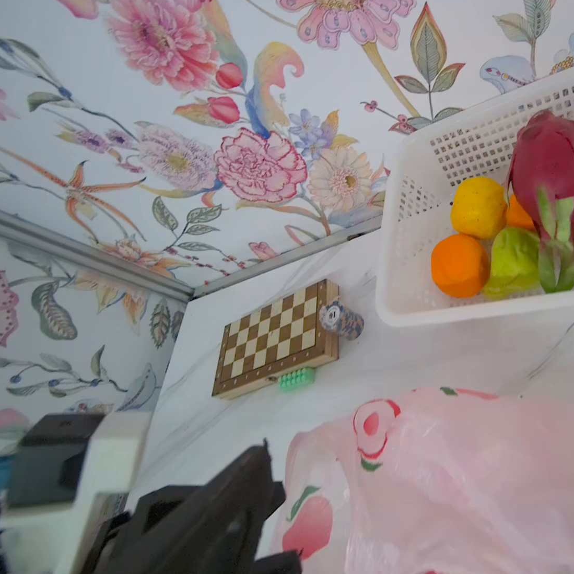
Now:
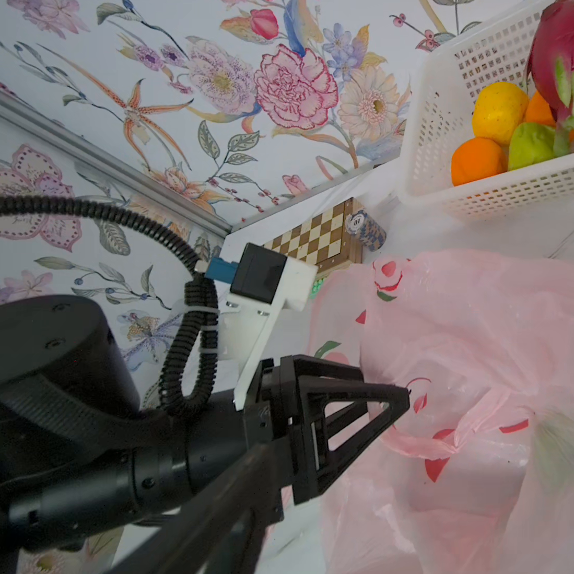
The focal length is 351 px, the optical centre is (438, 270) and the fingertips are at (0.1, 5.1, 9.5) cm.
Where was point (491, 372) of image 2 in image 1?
out of view
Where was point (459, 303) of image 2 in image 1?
[455, 475]
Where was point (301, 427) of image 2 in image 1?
out of view
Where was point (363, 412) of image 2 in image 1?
out of view
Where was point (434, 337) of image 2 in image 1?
[430, 532]
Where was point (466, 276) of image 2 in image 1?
[461, 437]
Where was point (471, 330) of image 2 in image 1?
[472, 516]
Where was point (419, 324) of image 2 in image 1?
[411, 506]
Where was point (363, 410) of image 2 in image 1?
out of view
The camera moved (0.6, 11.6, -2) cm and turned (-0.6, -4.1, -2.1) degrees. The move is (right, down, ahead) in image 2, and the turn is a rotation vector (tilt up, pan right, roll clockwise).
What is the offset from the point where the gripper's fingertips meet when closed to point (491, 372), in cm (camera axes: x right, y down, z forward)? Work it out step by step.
In image 1: out of view, so can't triangulate
Depth ≈ 25.8 cm
Right of the camera ≈ 3.9 cm
Down from the camera ≈ 7.0 cm
From the fingertips = (right, down, depth) - fingertips = (3.9, 7.0, 25.8) - (0.1, 5.1, 9.5) = (3.8, 1.9, 16.3) cm
Between the fingers? no
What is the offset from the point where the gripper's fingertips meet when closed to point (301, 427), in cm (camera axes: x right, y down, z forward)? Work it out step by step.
In image 1: out of view, so can't triangulate
Depth ≈ 20.1 cm
Right of the camera ≈ -7.9 cm
Down from the camera ≈ 8.4 cm
From the fingertips = (right, down, depth) - fingertips = (-7.9, 8.4, 20.1) - (0.1, 5.1, 9.5) = (-8.0, 3.3, 10.6) cm
Between the fingers? no
